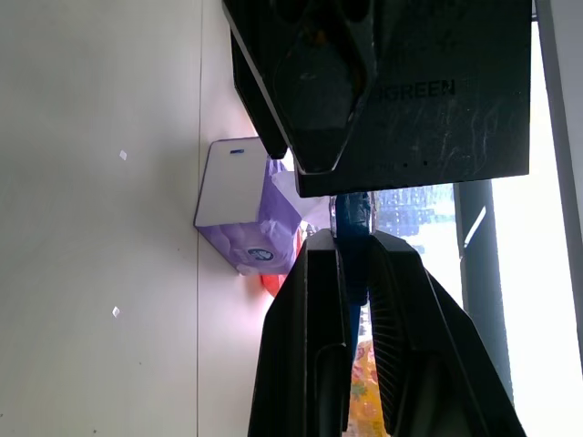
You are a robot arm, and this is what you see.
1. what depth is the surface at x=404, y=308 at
I'd say 6.5cm.
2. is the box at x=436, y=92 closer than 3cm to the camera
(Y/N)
N
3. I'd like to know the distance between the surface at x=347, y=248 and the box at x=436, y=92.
Roughly 3.8cm.
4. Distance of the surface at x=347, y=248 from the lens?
It's 8.5cm away.
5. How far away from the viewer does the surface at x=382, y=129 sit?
Depth: 7.6cm.
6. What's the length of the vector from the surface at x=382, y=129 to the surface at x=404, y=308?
That's roughly 3.7cm.
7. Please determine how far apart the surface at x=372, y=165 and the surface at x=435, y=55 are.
2.5cm
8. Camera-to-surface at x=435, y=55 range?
It's roughly 7.0cm from the lens.
